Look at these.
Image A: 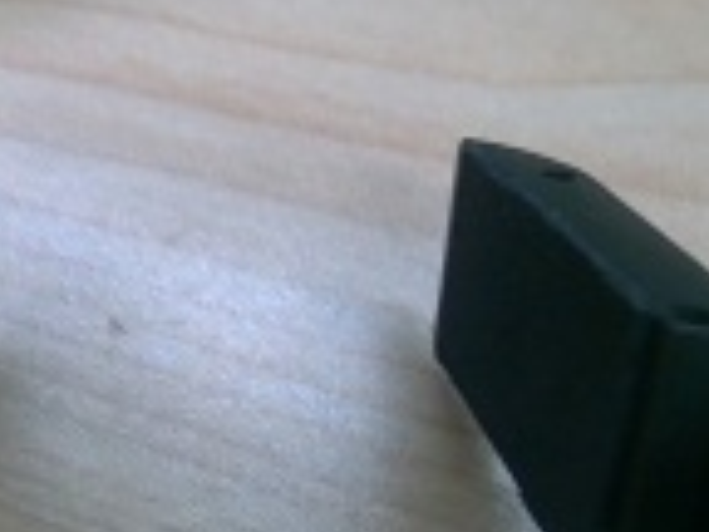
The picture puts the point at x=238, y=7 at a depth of 13.4 centimeters.
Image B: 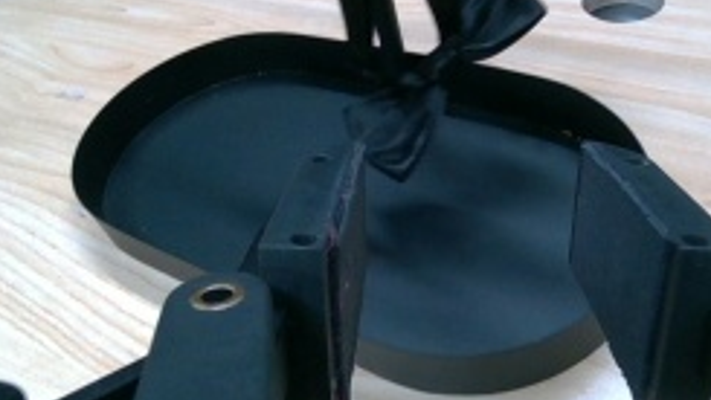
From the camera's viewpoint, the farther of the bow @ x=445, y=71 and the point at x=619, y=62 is the point at x=619, y=62.
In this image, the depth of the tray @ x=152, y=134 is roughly 38.7 centimeters.
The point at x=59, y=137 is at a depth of 41.4 centimeters.
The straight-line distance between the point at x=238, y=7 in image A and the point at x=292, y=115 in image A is 1.8 centimeters.
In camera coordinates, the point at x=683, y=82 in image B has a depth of 31.2 centimeters.
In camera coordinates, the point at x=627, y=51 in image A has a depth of 14.1 centimeters.
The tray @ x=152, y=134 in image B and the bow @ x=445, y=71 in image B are 20.4 centimeters apart.
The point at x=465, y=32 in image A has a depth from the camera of 13.8 centimeters.
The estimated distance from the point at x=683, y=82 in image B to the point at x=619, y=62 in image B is 3.7 centimeters.
